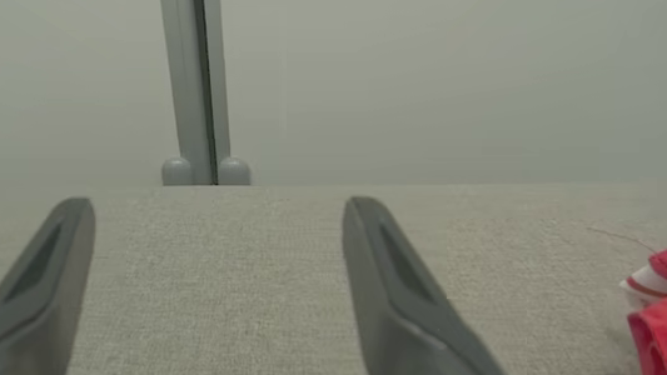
Q: Guess how far point (x=563, y=135) is from the lens. Measure in inches. Tell me briefly.
A: The depth is 29.2 in.
Q: How far from the camera would you say point (x=153, y=35) is in inches? Tell me briefly.
A: Its depth is about 26.3 in.
Q: Estimate how far from the lens point (x=16, y=95) is. Measure in inches. Tell me briefly.
A: 27.1 in, roughly.
